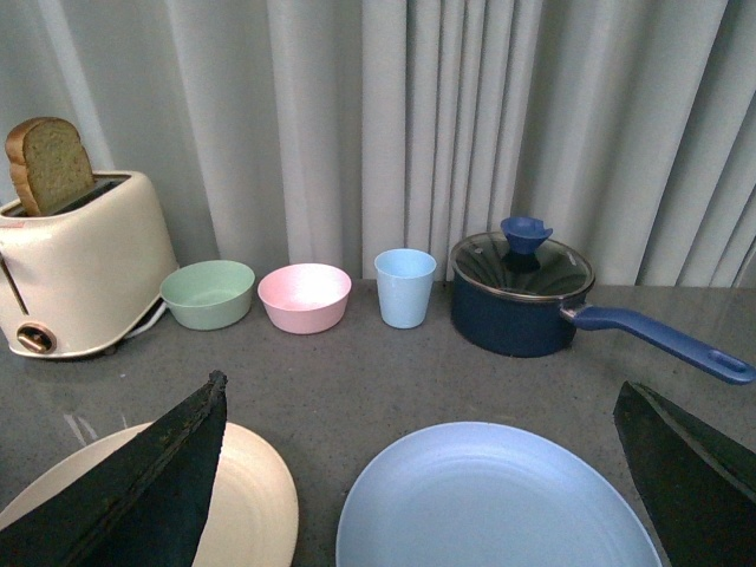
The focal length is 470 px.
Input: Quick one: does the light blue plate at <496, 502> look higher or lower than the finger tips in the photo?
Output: Lower
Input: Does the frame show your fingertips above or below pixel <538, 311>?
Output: Below
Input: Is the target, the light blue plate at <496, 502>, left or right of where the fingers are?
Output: Right
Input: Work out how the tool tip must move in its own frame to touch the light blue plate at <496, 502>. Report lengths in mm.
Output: 87 mm right, 270 mm down, 166 mm forward
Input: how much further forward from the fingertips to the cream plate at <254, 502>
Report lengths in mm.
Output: 156 mm
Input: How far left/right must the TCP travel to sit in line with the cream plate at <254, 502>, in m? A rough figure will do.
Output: 0.11 m left
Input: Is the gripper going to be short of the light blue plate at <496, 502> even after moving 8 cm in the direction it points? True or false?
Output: True
